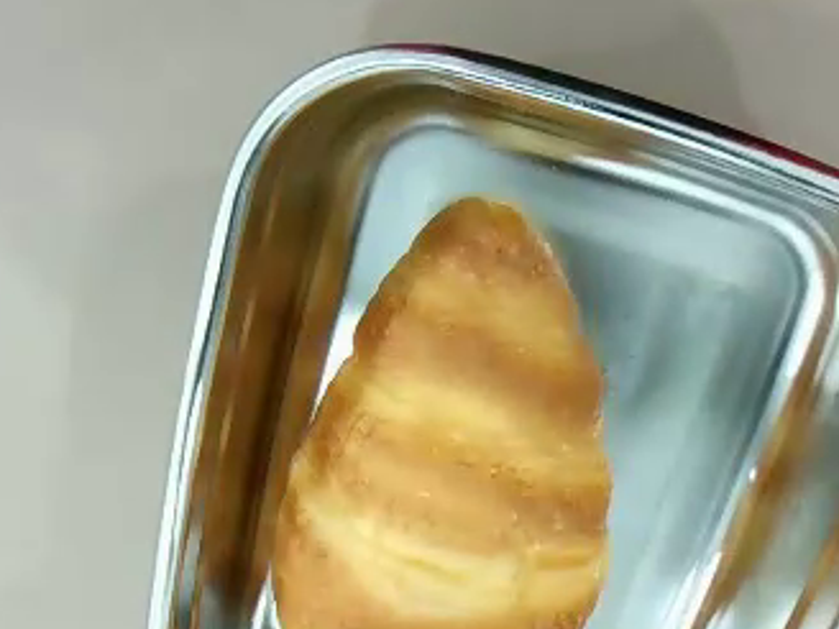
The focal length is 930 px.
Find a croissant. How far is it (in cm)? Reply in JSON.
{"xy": [441, 494], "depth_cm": 16.7}
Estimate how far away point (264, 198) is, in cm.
14.4
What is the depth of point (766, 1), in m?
0.176
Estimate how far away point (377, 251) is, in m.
0.193
